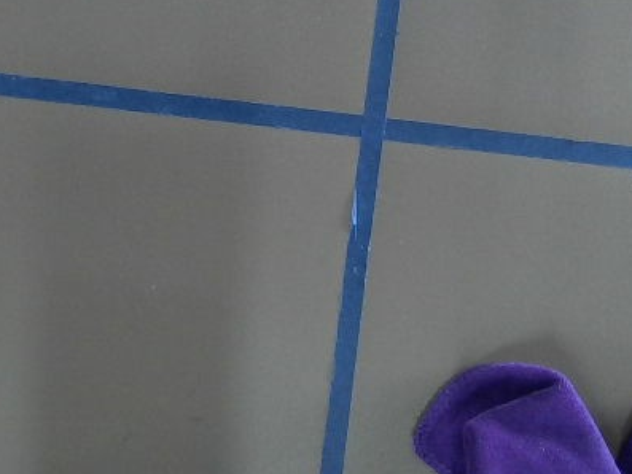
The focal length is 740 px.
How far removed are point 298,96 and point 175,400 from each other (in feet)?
0.477

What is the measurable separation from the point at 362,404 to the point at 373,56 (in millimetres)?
155

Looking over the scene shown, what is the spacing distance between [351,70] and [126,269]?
13.3 centimetres

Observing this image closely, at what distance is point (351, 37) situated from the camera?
31.9cm

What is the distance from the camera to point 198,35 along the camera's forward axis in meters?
0.320

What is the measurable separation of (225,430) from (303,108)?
14.7cm

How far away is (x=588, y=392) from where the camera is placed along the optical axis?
13.13 inches

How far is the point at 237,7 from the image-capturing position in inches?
12.54

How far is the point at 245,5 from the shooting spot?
1.045 ft

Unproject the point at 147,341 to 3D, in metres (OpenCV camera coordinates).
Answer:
(-0.075, 0.046, 0.332)

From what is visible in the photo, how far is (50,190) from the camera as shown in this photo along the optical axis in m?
0.327

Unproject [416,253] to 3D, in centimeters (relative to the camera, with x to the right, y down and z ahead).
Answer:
(4.5, 0.7, 32.8)

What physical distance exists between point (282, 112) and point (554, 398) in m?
0.165

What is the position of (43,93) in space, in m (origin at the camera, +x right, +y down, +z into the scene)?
(-0.120, -0.064, 0.323)

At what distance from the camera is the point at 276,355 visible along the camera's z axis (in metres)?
0.332

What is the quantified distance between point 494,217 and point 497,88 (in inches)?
2.25

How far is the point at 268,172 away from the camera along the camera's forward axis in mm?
325

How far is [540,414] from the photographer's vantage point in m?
0.303
